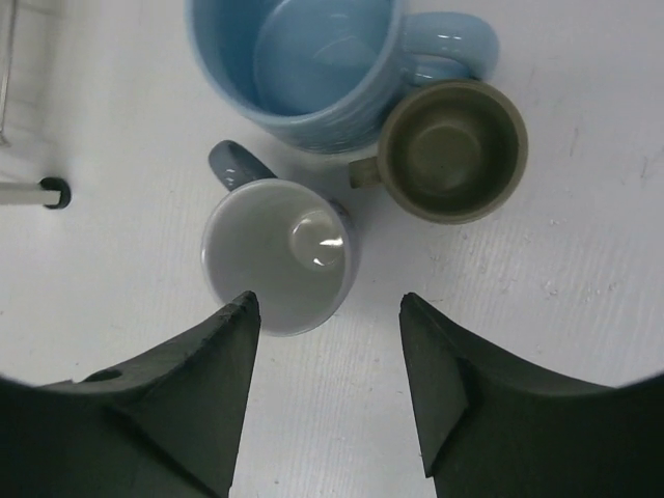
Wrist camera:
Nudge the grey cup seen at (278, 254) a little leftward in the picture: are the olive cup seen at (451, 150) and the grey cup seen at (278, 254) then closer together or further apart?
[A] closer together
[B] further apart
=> [B]
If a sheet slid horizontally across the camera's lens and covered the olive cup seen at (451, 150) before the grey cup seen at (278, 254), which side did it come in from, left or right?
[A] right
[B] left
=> [A]
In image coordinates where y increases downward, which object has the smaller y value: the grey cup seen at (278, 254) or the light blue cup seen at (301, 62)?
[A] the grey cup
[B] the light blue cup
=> [B]
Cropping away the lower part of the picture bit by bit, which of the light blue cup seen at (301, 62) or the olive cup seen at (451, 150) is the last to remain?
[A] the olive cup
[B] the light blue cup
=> [B]
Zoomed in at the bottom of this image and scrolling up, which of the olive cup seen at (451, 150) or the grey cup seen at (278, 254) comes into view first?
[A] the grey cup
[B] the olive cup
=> [A]
